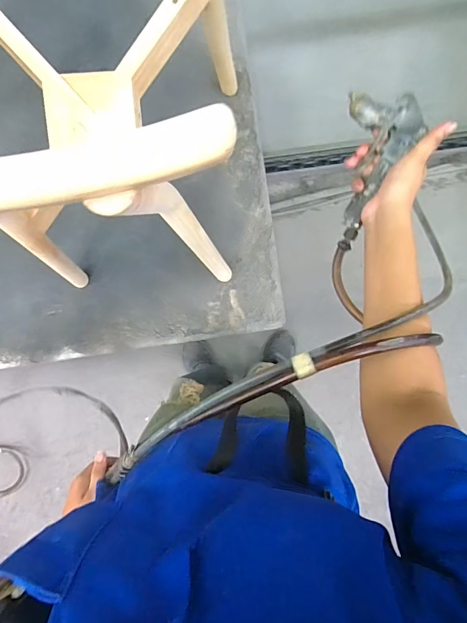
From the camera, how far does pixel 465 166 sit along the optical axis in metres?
1.259

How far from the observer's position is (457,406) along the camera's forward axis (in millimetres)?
1383

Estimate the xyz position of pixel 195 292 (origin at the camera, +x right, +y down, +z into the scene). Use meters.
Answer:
(-0.093, -0.046, 0.966)

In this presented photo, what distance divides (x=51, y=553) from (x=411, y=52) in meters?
1.623

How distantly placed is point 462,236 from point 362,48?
719 millimetres

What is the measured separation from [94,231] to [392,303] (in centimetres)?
72.3

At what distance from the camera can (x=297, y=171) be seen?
130.4cm

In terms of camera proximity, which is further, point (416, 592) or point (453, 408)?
point (453, 408)

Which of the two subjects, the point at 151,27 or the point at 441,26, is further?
the point at 441,26

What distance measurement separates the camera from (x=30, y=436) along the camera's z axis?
1.382 m

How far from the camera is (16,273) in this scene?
924 millimetres

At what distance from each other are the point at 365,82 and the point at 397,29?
0.557 ft

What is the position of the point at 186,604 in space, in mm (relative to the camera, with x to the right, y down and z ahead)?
(-24, 148, 197)

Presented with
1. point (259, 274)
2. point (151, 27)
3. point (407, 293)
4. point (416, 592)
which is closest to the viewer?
point (416, 592)

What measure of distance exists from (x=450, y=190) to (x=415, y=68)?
0.433 m

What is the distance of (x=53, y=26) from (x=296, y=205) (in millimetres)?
838

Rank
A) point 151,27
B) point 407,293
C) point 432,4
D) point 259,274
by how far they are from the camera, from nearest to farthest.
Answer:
1. point 407,293
2. point 151,27
3. point 259,274
4. point 432,4

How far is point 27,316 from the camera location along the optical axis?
0.945 m

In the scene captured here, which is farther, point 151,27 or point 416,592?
point 151,27

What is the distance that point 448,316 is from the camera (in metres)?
1.378

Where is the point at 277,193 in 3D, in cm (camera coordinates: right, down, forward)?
(15.2, -40.5, 133.6)

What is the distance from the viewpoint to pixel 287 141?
4.824ft

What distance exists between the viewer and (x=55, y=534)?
258 millimetres
